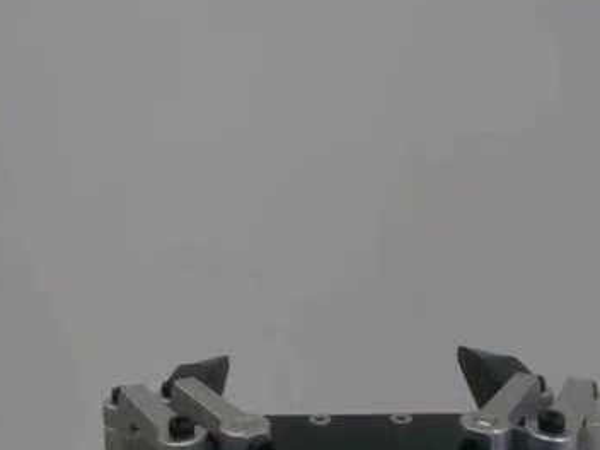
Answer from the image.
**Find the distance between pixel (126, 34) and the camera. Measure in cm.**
Approximately 72.3 centimeters.

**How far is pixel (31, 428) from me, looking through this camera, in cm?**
Approximately 75.7 centimeters.

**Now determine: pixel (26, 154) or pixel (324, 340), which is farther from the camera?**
Pixel (26, 154).

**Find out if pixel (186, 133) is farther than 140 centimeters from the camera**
No.

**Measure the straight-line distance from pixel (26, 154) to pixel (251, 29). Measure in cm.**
Approximately 40.0 centimeters.

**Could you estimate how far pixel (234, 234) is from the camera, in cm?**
Approximately 60.4 centimeters.

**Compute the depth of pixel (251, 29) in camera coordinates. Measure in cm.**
Approximately 61.8 centimeters.

